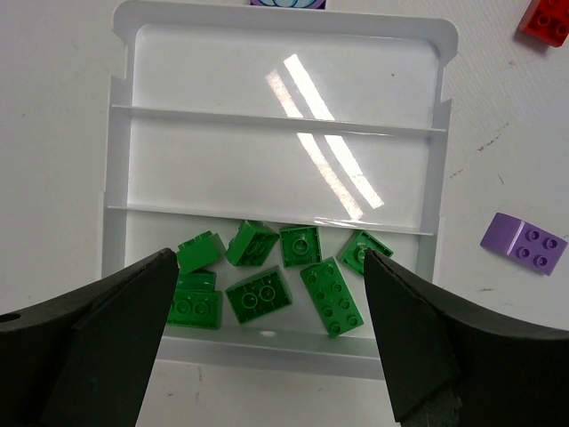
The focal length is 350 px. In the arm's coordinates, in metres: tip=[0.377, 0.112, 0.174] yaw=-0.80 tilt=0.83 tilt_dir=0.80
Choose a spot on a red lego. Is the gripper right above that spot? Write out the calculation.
Red lego: pixel (546, 18)
Spot straight below the gripper: (281, 230)
Offset right in the picture ≈ 0.203 m
Offset up in the picture ≈ 0.167 m
Picture right, in the arm's axes = (cos(yaw), sin(yaw)) = (cos(-0.80), sin(-0.80)) = (0.697, -0.717)
Picture up, in the arm's axes = (-sin(yaw), cos(yaw)) = (0.717, 0.697)
Move = offset right × picture right + offset up × picture up = 0.203 × (0.697, -0.717) + 0.167 × (0.717, 0.697) = (0.261, -0.029) m
Goal = tip + move = (0.377, 0.112) + (0.261, -0.029) = (0.638, 0.083) m
Distance to move = √(0.261² + (-0.029)²) = 0.263 m
Lined up (within 0.02 m)? 0.263 ≥ 0.02, so no
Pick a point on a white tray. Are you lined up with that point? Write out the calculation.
White tray: pixel (276, 116)
Spot straight below the gripper: (281, 230)
Offset right in the picture ≈ -0.006 m
Offset up in the picture ≈ 0.095 m
Picture right, in the arm's axes = (cos(yaw), sin(yaw)) = (cos(-0.80), sin(-0.80)) = (0.697, -0.717)
Picture up, in the arm's axes = (-sin(yaw), cos(yaw)) = (0.717, 0.697)
Move = offset right × picture right + offset up × picture up = -0.006 × (0.697, -0.717) + 0.095 × (0.717, 0.697) = (0.064, 0.071) m
Goal = tip + move = (0.377, 0.112) + (0.064, 0.071) = (0.441, 0.183) m
Distance to move = √(0.064² + 0.071²) = 0.096 m
Lined up (within 0.02 m)? 0.096 ≥ 0.02, so no
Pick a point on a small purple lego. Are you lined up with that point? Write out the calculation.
Small purple lego: pixel (512, 237)
Spot straight below the gripper: (281, 230)
Offset right in the picture ≈ 0.191 m
Offset up in the picture ≈ -0.004 m
Picture right, in the arm's axes = (cos(yaw), sin(yaw)) = (cos(-0.80), sin(-0.80)) = (0.697, -0.717)
Picture up, in the arm's axes = (-sin(yaw), cos(yaw)) = (0.717, 0.697)
Move = offset right × picture right + offset up × picture up = 0.191 × (0.697, -0.717) + (-0.004) × (0.717, 0.697) = (0.130, -0.140) m
Goal = tip + move = (0.377, 0.112) + (0.130, -0.140) = (0.507, -0.028) m
Distance to move = √(0.130² + (-0.140)²) = 0.191 m
Lined up (within 0.02 m)? 0.191 ≥ 0.02, so no
